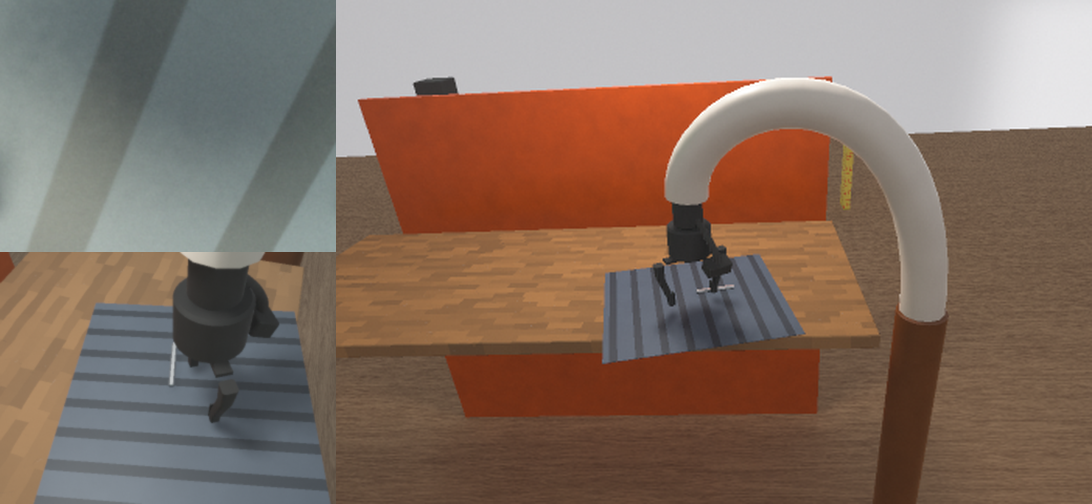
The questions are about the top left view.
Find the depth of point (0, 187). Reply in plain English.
About 106 millimeters from the camera.

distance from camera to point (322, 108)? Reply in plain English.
113 millimeters or so.

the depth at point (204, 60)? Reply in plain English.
It's roughly 103 millimeters from the lens.

